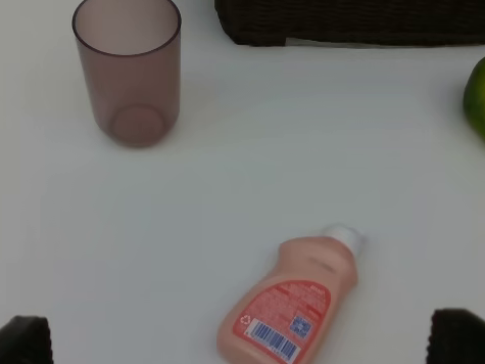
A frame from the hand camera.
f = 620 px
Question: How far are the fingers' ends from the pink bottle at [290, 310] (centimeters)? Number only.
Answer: 24.5

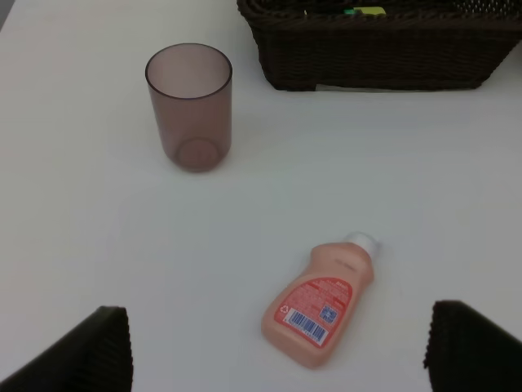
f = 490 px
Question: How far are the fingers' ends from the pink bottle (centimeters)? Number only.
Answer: 24.5

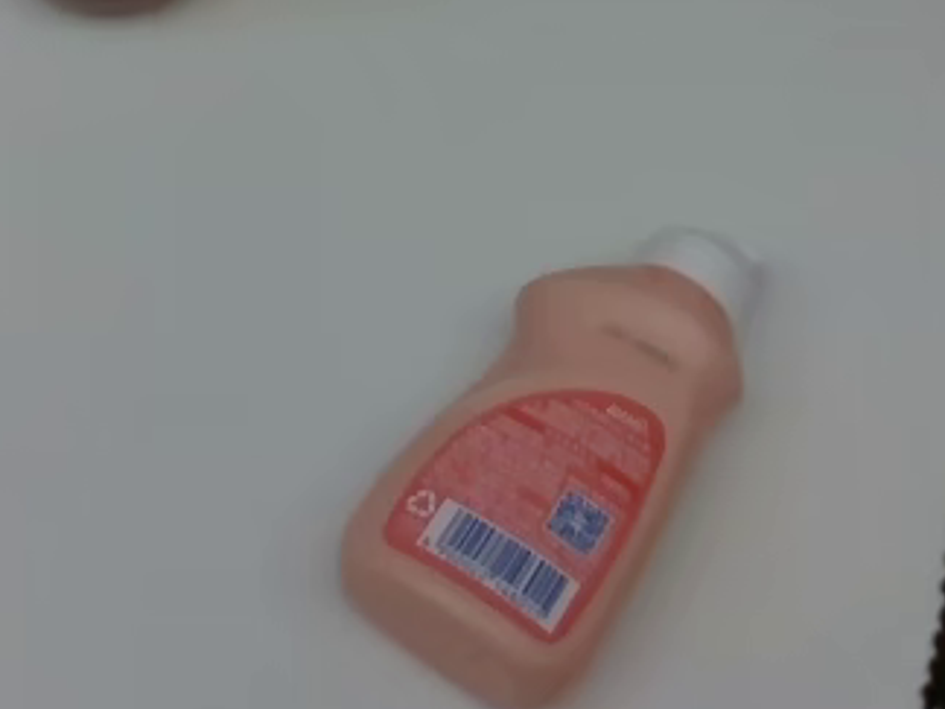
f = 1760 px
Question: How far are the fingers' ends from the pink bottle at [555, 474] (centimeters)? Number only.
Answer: 24.6

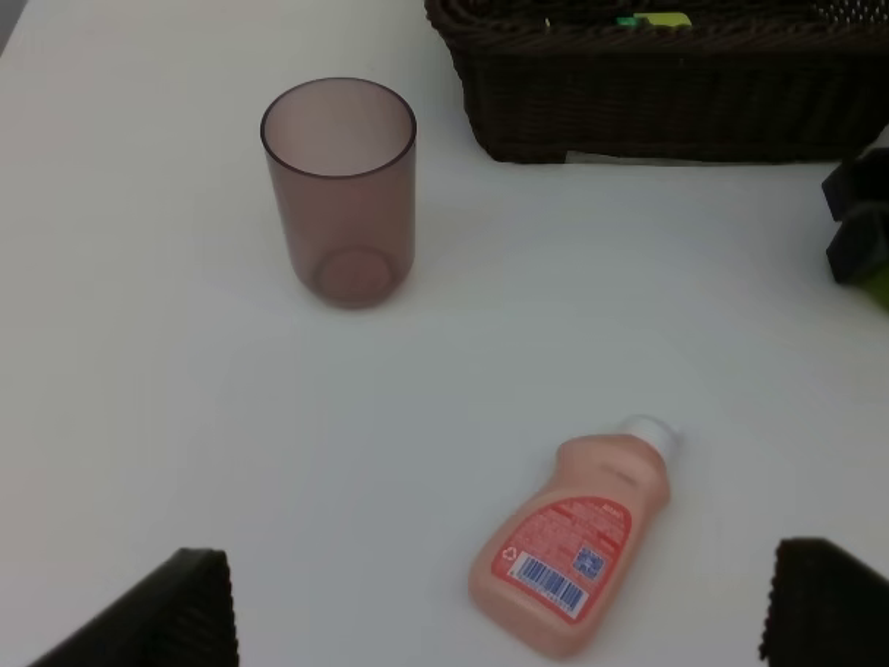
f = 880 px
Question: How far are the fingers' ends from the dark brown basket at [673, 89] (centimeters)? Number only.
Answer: 40.8

